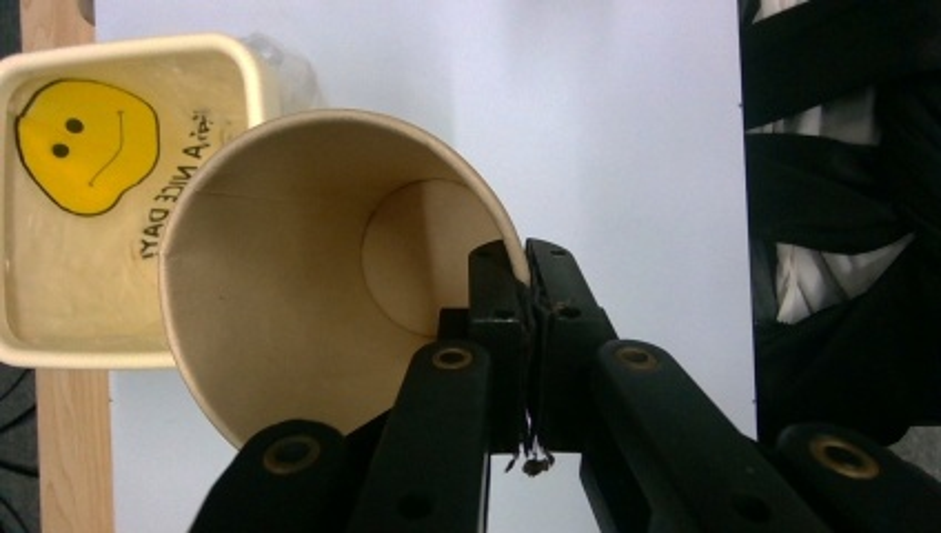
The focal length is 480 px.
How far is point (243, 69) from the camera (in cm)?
22.5
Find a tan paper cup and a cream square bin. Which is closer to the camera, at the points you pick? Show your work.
Tan paper cup: at (334, 216), depth ≈ 16.2 cm
Cream square bin: at (109, 98), depth ≈ 28.2 cm
Depths: 16.2 < 28.2
Closer to the camera: tan paper cup
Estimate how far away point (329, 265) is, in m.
0.166
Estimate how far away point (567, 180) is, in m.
0.344
